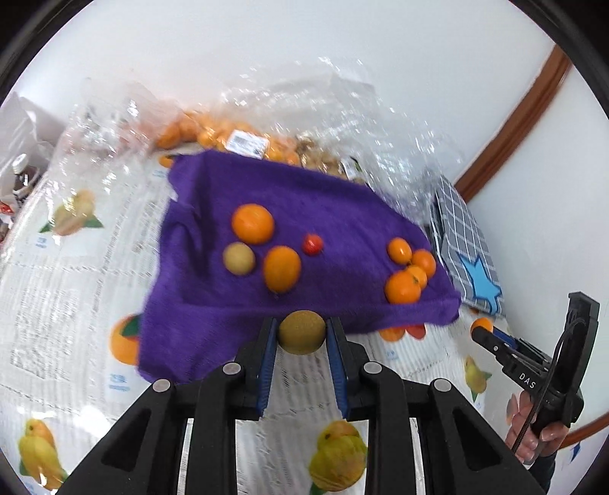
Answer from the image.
The camera is separated from the spot at (109, 350) by 11.9 cm.
The z-distance from the camera to the spot at (432, 199) is 37.2 cm.
The direct distance between the spot at (173, 84) and the spot at (483, 363) works out to 69.3 cm.
Relative to the camera, the spot at (222, 404) sits at a depth of 5.9 cm.
Looking through the camera, the spot at (173, 84) is about 26.5 cm away.
Along the optical axis, the spot at (263, 444) is offset behind the spot at (184, 410) by 6.6 cm.
